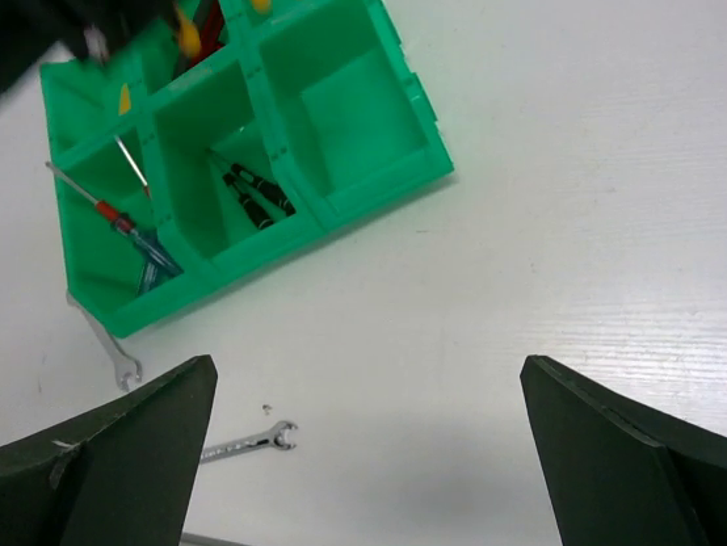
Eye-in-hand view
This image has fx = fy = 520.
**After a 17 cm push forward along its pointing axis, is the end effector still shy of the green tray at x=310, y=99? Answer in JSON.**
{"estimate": true}

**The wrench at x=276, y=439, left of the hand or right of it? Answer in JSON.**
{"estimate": "left"}

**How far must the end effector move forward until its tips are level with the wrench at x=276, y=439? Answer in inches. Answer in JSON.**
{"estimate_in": 4.7}

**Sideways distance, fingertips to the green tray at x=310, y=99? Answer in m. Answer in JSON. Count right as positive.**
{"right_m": -0.058}

